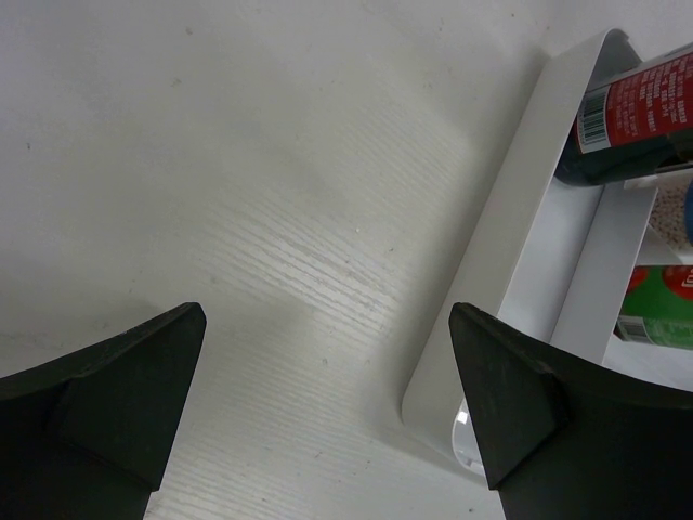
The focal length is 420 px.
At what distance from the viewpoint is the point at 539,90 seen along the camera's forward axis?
272mm

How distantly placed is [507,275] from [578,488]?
0.486ft

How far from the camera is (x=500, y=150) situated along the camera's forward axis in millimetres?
265

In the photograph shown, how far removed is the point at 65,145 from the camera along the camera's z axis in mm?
163

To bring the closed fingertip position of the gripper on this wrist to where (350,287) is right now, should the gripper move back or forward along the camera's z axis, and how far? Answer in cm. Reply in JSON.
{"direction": "forward", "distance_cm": 6.7}

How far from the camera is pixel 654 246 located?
11.44 inches

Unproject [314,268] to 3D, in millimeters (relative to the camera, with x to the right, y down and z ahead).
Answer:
(-12, 1, 208)

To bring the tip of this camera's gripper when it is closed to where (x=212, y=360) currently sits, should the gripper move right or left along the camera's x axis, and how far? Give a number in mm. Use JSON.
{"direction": "left", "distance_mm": 51}

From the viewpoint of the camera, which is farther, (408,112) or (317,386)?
(408,112)

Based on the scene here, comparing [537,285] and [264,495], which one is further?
[537,285]

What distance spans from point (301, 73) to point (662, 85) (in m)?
0.183

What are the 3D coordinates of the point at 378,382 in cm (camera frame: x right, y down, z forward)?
(2.1, 6.2, 22.3)

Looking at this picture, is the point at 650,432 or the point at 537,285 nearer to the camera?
the point at 650,432

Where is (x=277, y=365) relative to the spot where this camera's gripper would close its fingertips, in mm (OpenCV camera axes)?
(-24, 30, 49)

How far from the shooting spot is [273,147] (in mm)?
200

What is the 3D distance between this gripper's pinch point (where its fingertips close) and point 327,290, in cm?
6.2

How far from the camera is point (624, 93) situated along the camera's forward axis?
0.229 metres

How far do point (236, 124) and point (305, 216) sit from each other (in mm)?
53

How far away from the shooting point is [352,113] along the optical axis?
21.9 cm

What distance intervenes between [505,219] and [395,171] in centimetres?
6.6

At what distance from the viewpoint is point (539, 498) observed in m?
0.084

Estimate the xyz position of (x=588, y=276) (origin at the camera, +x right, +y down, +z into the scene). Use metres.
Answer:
(0.166, 0.007, 0.277)

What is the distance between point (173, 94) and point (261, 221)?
6.6 cm

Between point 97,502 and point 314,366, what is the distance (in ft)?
0.410

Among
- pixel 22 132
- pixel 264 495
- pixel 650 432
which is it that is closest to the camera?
pixel 650 432

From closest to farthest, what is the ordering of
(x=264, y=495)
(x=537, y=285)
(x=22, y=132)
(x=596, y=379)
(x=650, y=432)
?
(x=650, y=432) → (x=596, y=379) → (x=22, y=132) → (x=264, y=495) → (x=537, y=285)

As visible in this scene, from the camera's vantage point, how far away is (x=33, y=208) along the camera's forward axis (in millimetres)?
158
